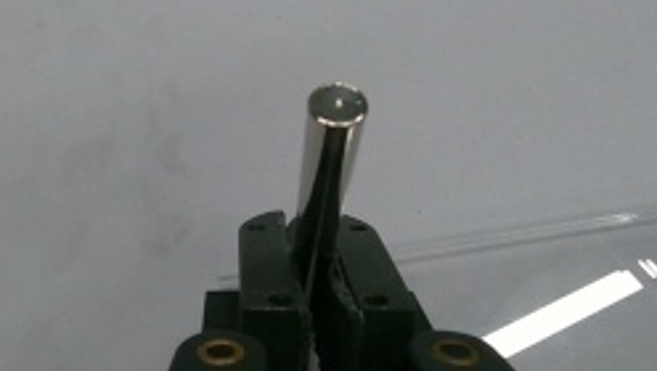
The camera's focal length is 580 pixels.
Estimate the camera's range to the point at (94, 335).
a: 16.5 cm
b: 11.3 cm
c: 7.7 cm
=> b
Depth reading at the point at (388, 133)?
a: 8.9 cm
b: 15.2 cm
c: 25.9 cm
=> b
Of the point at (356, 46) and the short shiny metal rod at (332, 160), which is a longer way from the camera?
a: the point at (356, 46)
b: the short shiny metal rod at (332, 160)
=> a
